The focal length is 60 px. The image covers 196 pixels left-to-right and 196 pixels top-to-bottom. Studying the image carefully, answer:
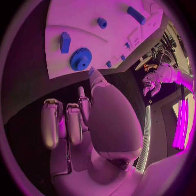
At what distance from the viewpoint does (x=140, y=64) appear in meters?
1.126

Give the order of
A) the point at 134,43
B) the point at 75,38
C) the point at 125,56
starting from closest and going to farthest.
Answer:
the point at 75,38, the point at 134,43, the point at 125,56

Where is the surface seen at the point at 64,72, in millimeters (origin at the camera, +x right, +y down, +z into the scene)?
(-94, -60, 142)

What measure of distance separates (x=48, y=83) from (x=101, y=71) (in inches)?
10.04

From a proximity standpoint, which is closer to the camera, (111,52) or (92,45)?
(92,45)

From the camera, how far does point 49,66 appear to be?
0.296 feet

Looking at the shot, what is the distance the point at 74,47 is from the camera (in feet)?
0.311

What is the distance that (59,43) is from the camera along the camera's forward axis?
68 millimetres

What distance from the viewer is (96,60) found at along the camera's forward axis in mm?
179

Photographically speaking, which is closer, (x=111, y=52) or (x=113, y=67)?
(x=111, y=52)

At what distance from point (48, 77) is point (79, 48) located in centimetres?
10.4

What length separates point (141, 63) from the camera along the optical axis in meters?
1.076

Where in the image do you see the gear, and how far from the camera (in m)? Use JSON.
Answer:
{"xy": [81, 59], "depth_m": 0.116}

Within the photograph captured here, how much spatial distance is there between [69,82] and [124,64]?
0.428 meters

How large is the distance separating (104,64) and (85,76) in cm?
10.0

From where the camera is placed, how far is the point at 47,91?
15.0 cm

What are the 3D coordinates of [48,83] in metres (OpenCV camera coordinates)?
(-0.148, -0.035, 0.128)

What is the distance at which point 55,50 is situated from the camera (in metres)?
0.073

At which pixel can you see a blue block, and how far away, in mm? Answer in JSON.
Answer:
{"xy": [65, 43], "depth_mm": 56}
